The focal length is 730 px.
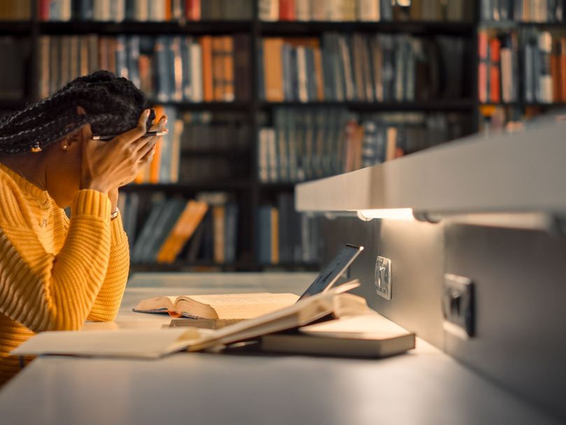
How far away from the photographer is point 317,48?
10.1ft

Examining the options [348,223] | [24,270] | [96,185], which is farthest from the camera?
[348,223]

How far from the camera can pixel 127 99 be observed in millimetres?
1322

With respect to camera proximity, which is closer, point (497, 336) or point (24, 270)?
point (497, 336)

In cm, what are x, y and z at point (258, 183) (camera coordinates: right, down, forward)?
(-10, -12, 301)

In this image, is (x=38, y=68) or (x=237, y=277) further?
(x=38, y=68)

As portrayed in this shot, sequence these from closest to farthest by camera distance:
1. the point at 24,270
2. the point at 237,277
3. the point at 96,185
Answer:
1. the point at 24,270
2. the point at 96,185
3. the point at 237,277

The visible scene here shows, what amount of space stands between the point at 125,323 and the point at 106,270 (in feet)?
0.40

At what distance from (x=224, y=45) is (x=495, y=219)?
2387 millimetres

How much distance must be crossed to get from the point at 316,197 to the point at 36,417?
1.05 meters

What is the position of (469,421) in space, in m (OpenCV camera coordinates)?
(0.16, 0.17, 0.63)

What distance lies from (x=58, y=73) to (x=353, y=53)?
3.98 ft

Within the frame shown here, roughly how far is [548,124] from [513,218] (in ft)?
0.70

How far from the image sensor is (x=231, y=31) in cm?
313

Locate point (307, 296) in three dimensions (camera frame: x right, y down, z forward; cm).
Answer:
(4, 13, 115)

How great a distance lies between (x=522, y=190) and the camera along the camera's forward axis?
549mm

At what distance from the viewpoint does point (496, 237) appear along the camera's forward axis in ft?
2.55

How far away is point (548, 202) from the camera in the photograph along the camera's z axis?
509 millimetres

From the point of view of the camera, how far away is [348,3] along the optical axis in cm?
304

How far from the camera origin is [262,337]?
0.94 meters

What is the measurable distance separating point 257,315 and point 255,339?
0.76ft

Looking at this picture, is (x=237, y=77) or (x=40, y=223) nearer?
(x=40, y=223)

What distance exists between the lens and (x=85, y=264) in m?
1.13
